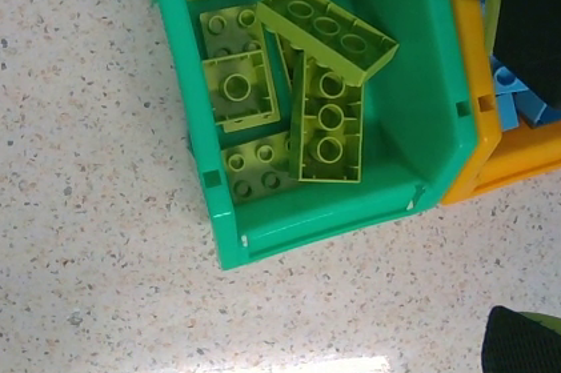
The side-to-side move that centers the gripper on the lime green legos located at (329, 92) is 5 centimetres to the right.
The forward offset of the lime green legos located at (329, 92) from the gripper's fingertips along the gripper's pointing direction is 18 centimetres.
